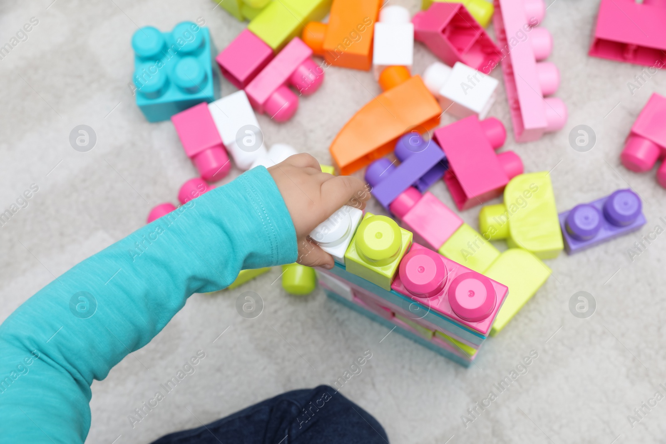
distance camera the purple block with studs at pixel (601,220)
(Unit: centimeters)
52

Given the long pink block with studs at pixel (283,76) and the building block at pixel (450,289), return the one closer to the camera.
building block

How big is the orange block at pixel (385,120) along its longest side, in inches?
3

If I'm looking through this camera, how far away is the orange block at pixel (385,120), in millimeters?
536

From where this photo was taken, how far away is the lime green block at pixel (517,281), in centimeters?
50

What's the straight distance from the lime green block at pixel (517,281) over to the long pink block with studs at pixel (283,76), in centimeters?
24

